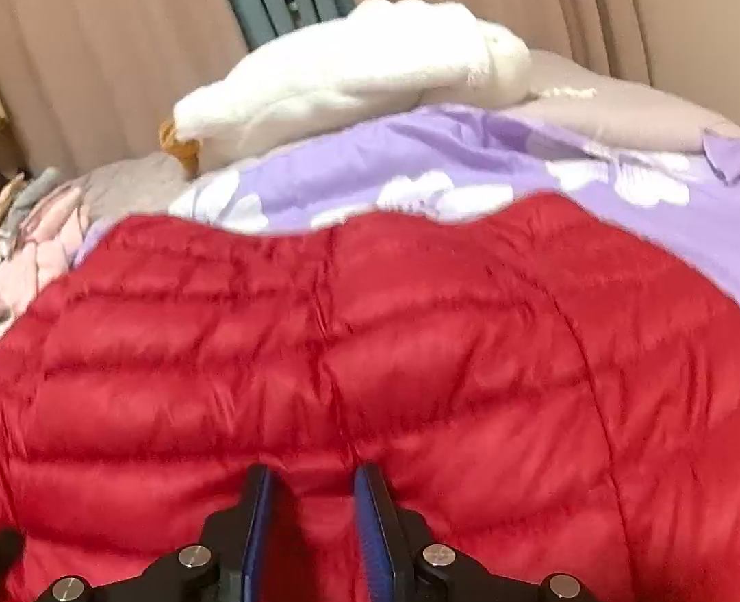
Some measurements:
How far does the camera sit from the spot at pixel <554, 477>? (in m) About 0.107 metres from the camera.
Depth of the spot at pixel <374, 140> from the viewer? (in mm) Close to 493 millimetres.
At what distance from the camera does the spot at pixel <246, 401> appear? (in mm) Roughly 114 millimetres.
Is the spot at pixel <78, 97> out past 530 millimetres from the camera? yep
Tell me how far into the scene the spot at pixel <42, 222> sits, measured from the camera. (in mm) Estimated at 588 millimetres.
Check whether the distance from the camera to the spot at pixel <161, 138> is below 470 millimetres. nope
